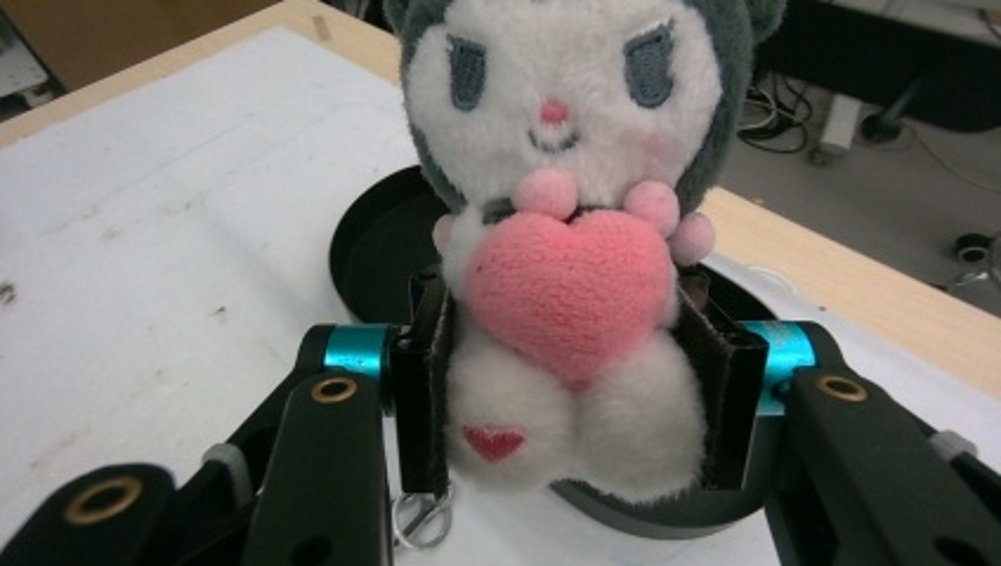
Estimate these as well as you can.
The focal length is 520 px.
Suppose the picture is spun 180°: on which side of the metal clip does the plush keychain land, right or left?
left
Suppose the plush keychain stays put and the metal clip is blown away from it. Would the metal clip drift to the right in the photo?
no
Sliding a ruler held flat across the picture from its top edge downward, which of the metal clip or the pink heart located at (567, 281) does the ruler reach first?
the pink heart
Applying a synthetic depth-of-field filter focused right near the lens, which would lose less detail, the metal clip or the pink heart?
the pink heart
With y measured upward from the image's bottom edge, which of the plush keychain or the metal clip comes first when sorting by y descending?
the plush keychain
